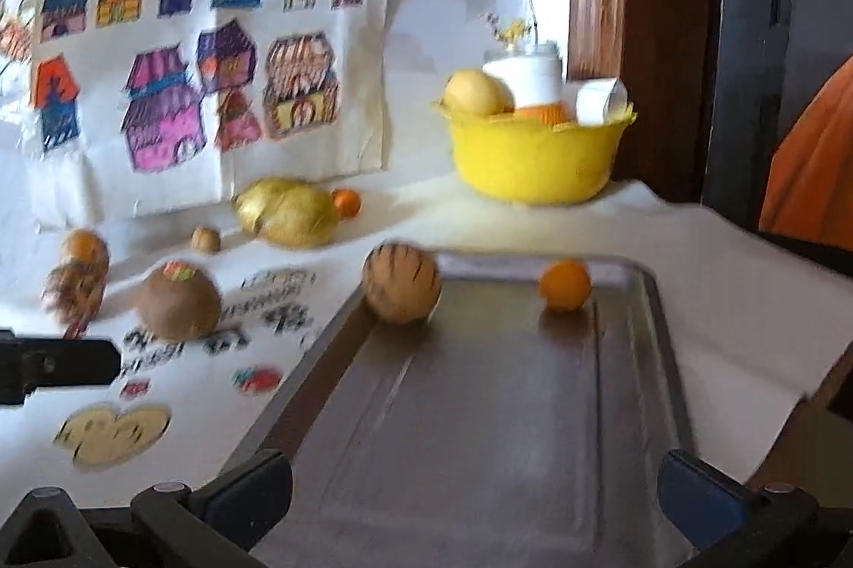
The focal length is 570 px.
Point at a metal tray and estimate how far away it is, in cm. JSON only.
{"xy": [468, 448], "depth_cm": 26.9}
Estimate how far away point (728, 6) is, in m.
0.653
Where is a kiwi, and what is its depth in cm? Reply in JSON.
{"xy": [177, 301], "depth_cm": 31.9}
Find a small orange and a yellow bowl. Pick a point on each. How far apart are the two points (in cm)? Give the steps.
Small orange: pixel (566, 284), depth ≈ 37.1 cm
Yellow bowl: pixel (531, 155), depth ≈ 51.6 cm
Offset in the image plane ≈ 13.0 cm
Depth offset = 51.6 - 37.1 = 14.5 cm
Distance = sqrt(offset in the image plane^2 + depth offset^2) = sqrt(13.0^2 + 14.5^2) = 19.5 cm
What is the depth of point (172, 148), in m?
0.447
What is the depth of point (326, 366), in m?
0.309
